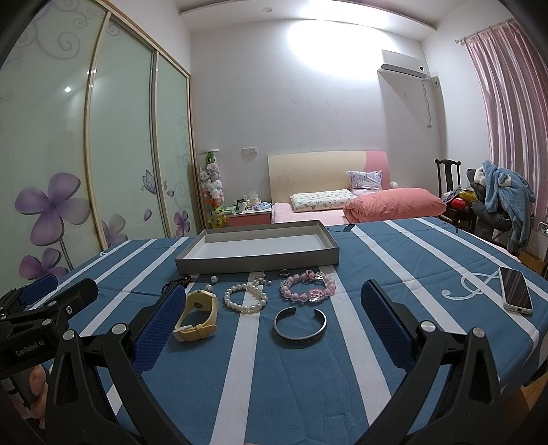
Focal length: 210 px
Q: distance from camera to pixel (208,215)?
Options: 229 cm | 76 cm | 44 cm | 132 cm
A: 229 cm
Q: Is the distance from the camera to pixel (300,80) smaller than the distance from the camera to pixel (177,389)?
Options: Yes | No
A: No
Q: Between pixel (223,97) and pixel (378,372), which is nearer the lens?
Options: pixel (378,372) | pixel (223,97)
A: pixel (378,372)
